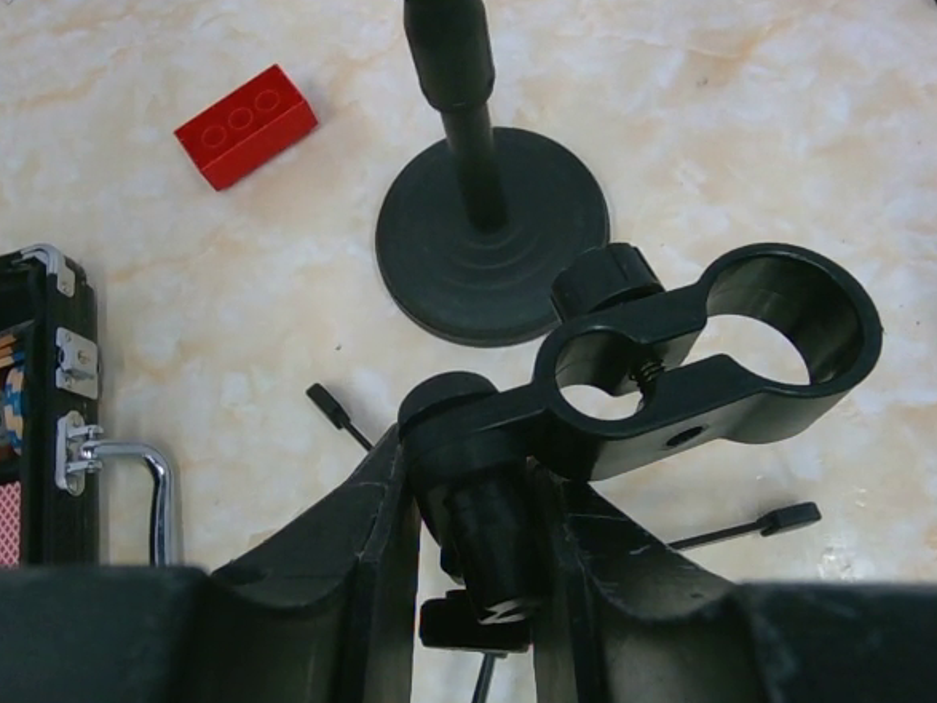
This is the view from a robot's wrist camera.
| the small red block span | 6.3 cm |
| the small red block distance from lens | 34.9 cm |
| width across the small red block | 3.7 cm |
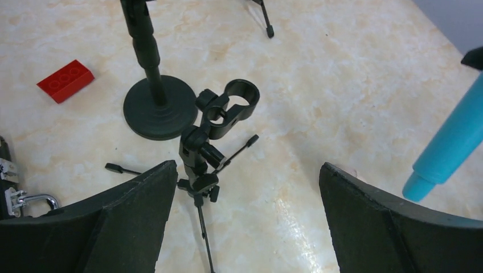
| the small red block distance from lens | 35.6 cm |
